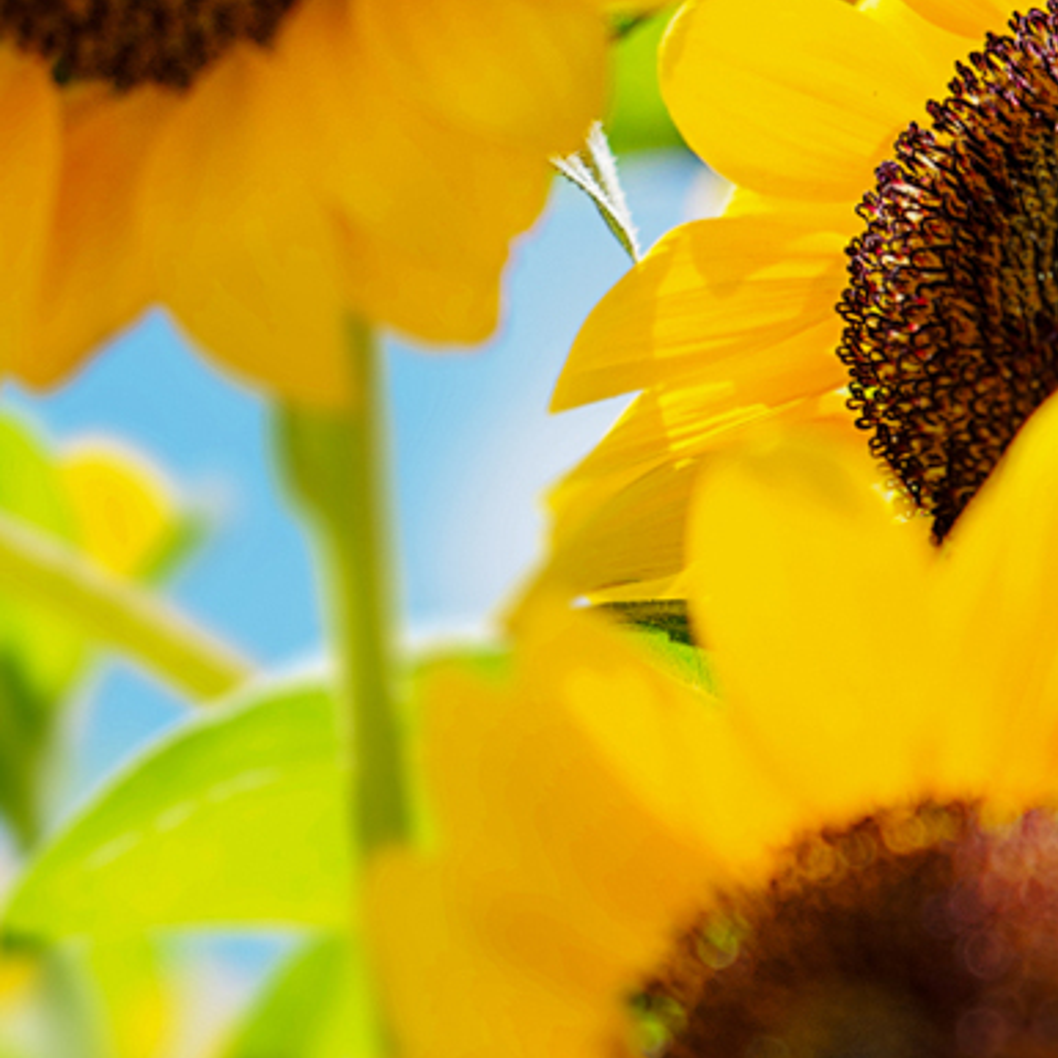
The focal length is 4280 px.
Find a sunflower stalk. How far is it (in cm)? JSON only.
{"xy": [364, 691], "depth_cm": 51.2}
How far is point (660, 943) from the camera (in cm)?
49.3
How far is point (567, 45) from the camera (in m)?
0.553
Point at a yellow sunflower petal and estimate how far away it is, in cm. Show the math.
Location: (814, 622)
Edges: (773, 452), (864, 812)
Apparent size = √((864 − 773)² + (812 − 452)²) = 371 px
Actual size ≈ 4.2 cm
Distance from the camera = focal length × actual size / apparent size = 4280 × 4.2 / 371 = 48.5 cm
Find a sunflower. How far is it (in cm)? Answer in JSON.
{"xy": [976, 982], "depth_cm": 46.7}
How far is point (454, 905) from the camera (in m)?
0.478
